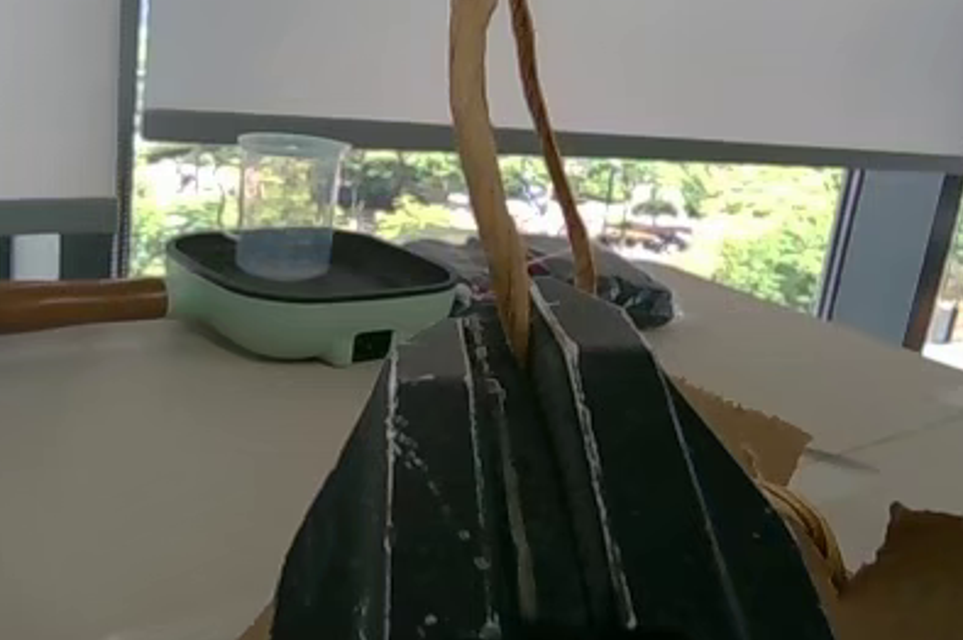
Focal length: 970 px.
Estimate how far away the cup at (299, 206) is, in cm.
66.8
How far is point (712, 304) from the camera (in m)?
0.859
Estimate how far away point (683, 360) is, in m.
0.698
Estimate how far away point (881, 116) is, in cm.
116.1
